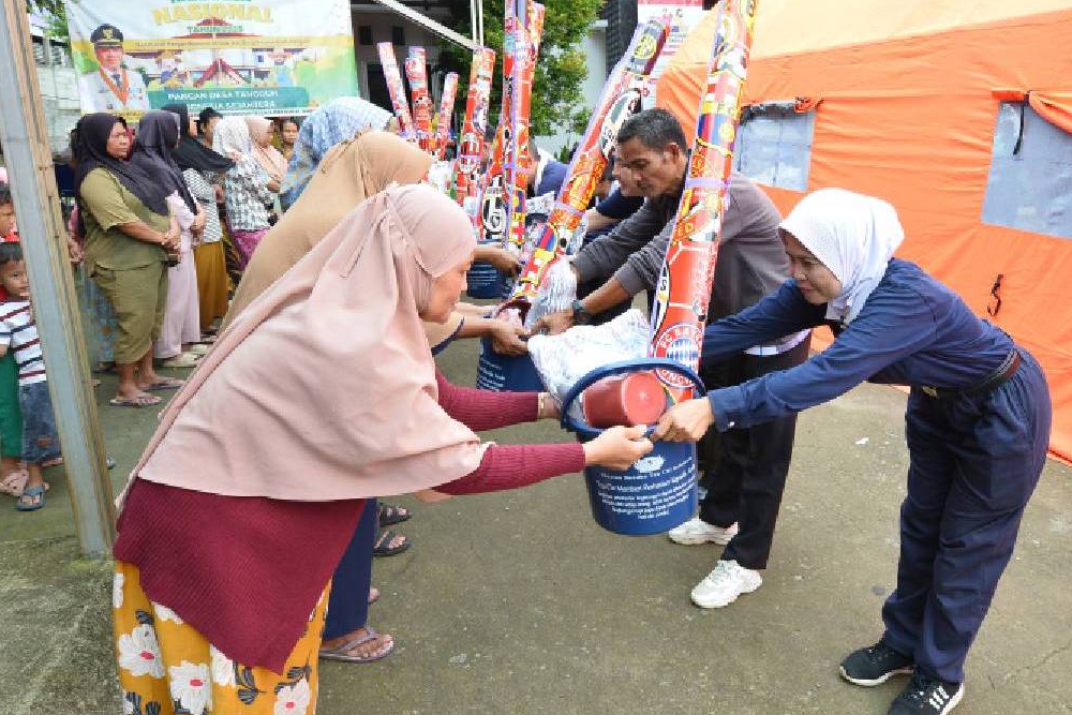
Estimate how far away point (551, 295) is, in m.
3.217
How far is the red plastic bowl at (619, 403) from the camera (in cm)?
208.2
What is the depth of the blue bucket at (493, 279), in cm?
670.3
